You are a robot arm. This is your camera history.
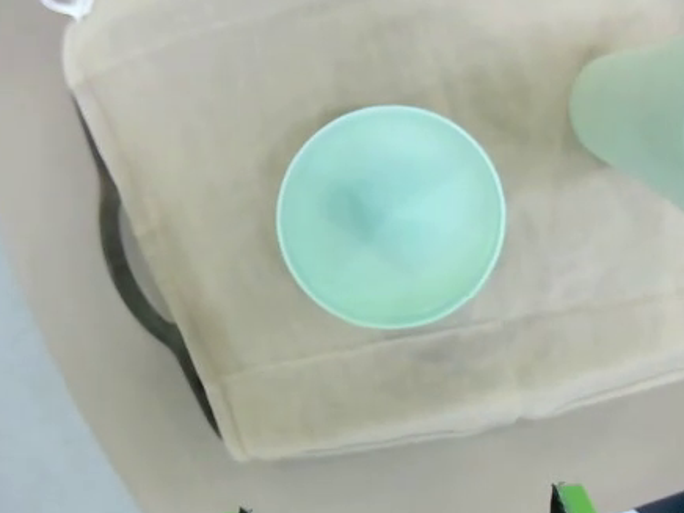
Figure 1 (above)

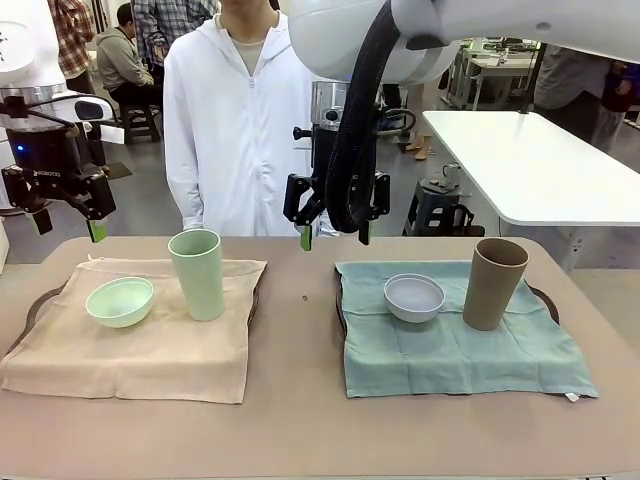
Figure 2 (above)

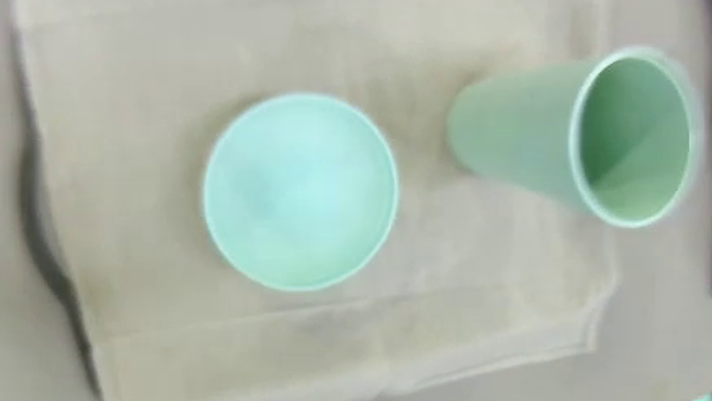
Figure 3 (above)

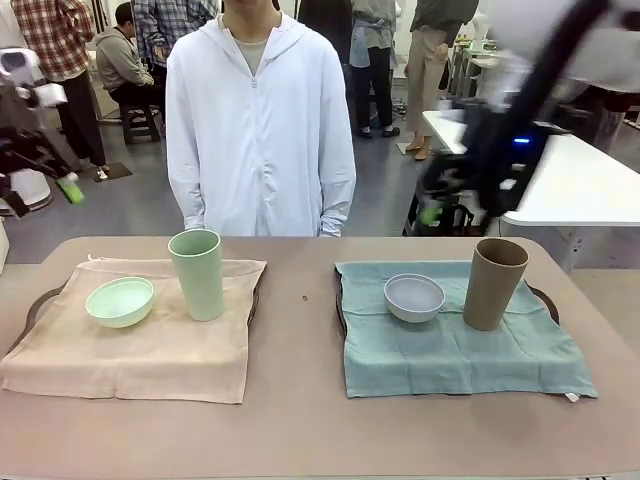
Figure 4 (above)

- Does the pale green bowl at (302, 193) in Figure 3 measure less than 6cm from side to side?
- No.
